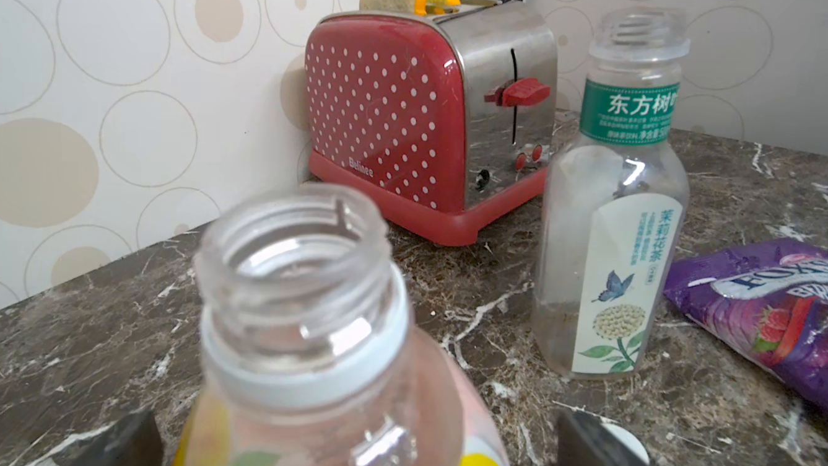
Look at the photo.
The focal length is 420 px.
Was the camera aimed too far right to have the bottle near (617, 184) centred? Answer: No
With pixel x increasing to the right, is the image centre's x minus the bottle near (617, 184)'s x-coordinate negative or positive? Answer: Negative
